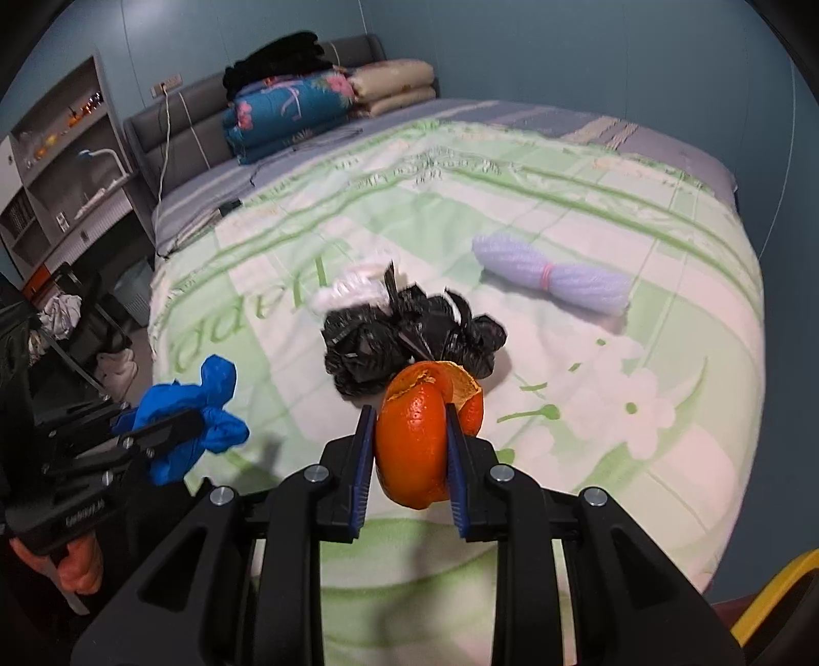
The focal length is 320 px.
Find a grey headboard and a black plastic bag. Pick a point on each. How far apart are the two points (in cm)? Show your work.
Grey headboard: pixel (186, 158), depth ≈ 124.3 cm
Black plastic bag: pixel (371, 345), depth ≈ 18.9 cm
Difference across the image ≈ 159.8 cm
Depth difference = 124.3 - 18.9 = 105.4 cm
Total distance = √(difference across the image² + depth difference²) = √(159.8² + 105.4²) = 191.4 cm
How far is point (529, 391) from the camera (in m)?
0.204
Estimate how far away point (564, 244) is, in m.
0.313
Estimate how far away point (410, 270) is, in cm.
33.4
